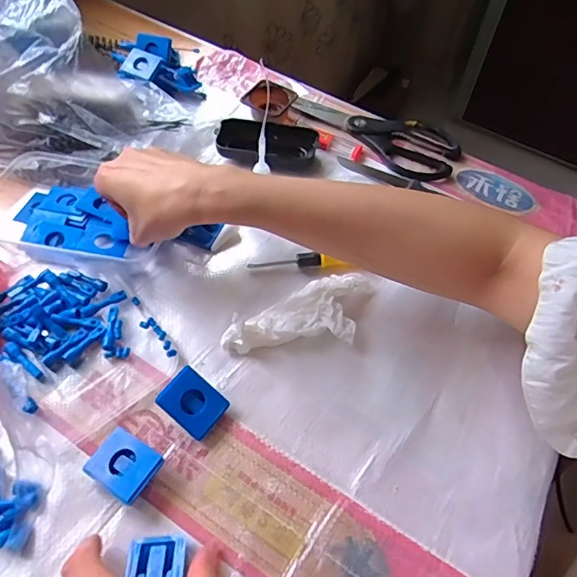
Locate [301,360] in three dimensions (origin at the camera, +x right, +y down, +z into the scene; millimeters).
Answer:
(11, 57, 417)

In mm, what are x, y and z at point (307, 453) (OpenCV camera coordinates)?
(14, 118, 376)

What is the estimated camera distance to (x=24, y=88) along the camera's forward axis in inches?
18.27

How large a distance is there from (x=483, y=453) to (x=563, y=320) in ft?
0.433

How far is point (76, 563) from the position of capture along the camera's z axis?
11.29 inches

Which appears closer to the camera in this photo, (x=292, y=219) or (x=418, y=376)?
(x=292, y=219)

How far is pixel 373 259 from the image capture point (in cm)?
38.0

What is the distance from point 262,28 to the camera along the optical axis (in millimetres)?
1275

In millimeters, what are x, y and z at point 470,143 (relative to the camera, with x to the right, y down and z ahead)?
(761, -607, 2005)

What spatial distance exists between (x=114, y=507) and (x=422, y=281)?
0.268 metres

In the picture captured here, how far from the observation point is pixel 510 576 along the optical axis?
0.339m

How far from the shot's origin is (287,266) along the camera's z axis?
18.20 inches

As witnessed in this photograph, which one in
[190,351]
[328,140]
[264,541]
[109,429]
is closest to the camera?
[264,541]

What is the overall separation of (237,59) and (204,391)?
46.6 centimetres

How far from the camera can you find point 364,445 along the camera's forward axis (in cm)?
38.3

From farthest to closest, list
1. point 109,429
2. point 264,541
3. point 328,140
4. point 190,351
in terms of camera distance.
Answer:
point 328,140
point 190,351
point 109,429
point 264,541

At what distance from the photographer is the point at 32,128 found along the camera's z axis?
479mm

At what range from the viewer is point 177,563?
1.077ft

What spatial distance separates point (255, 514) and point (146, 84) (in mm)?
449

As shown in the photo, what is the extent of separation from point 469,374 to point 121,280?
30.8 centimetres

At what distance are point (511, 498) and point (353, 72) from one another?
1.558 meters

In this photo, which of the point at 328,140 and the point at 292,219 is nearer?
the point at 292,219

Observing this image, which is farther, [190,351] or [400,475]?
[190,351]
